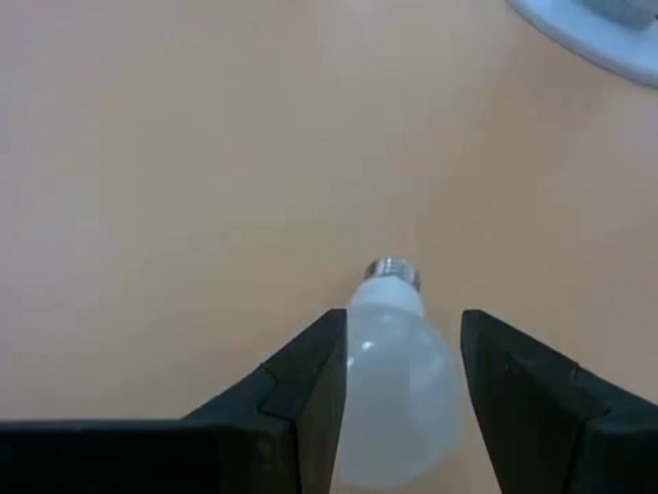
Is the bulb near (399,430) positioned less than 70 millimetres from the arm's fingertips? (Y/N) Y
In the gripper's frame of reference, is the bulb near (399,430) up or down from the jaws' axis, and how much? 45 millimetres down
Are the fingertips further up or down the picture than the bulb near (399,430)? up
